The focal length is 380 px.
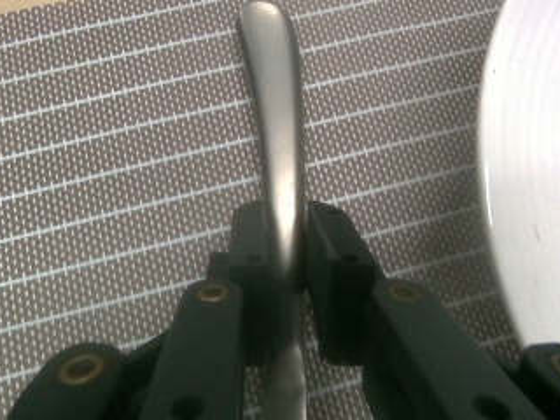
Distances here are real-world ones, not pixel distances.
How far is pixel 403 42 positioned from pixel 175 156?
0.276 feet

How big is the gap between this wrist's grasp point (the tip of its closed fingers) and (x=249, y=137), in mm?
31

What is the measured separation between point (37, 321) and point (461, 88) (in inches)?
5.88

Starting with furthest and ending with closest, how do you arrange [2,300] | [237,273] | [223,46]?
[223,46]
[2,300]
[237,273]

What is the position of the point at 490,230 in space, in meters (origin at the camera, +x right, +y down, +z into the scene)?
(0.044, 0.004, 0.083)

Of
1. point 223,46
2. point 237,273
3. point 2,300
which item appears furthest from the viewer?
point 223,46

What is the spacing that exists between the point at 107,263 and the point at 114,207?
0.055 ft

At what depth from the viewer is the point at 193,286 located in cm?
7.2

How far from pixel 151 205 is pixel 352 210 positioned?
60 mm

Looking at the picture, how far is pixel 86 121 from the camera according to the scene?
114 mm

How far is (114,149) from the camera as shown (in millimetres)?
113

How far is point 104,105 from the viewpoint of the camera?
11.5cm

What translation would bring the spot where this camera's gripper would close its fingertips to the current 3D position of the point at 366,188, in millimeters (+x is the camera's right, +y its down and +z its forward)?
(26, -14, 5)

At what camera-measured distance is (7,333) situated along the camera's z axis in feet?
0.33

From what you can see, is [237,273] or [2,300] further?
[2,300]

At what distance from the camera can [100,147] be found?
4.44 inches

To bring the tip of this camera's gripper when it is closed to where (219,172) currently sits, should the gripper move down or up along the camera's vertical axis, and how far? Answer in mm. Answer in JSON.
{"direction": "up", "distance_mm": 19}

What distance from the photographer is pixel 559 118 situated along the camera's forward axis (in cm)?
9.6

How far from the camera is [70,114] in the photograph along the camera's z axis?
0.11m

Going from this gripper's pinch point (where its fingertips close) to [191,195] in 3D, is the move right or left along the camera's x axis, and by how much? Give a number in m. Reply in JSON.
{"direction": "left", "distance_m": 0.027}

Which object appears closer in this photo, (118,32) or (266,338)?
(266,338)

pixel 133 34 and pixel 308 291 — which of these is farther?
pixel 133 34

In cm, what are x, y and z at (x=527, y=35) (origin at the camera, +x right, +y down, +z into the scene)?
(5.9, -4.1, 9.5)

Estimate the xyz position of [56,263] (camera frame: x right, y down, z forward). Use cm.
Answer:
(-6.5, 1.6, 10.6)

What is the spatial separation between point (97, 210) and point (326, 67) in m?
0.09

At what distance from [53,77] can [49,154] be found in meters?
0.03

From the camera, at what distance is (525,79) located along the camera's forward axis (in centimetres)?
9.3
